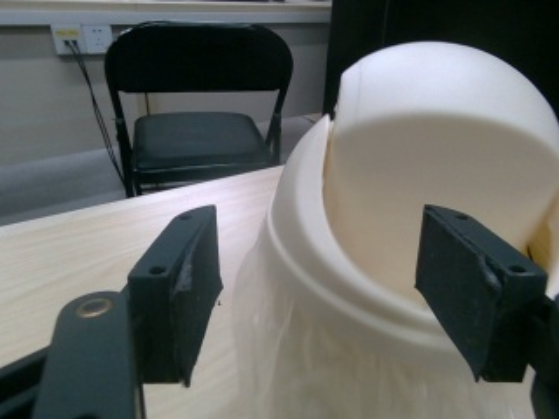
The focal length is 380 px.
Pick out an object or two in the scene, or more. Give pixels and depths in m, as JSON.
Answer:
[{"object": "lid", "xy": [439, 175], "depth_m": 0.148}]

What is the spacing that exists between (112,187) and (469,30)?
1.482 metres

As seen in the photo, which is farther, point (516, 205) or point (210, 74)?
point (210, 74)

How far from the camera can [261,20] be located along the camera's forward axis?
59.93 inches

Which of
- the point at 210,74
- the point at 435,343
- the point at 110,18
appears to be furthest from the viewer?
the point at 110,18

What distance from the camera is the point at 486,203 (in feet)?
0.494

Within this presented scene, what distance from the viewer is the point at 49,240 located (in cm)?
35.9

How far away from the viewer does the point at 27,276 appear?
0.318m

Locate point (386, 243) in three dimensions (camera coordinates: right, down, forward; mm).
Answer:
(46, 15, 161)

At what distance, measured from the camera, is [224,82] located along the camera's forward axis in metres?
0.936

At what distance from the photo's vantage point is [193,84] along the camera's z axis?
91.8 centimetres

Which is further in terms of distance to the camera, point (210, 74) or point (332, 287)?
point (210, 74)

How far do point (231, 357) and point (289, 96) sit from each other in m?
1.640

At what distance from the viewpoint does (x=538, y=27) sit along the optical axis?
113.5 centimetres

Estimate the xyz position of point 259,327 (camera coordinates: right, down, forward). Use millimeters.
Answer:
(-10, 57, 183)

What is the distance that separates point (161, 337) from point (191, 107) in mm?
1551

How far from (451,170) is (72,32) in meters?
1.345

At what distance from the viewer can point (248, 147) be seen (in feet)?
3.647
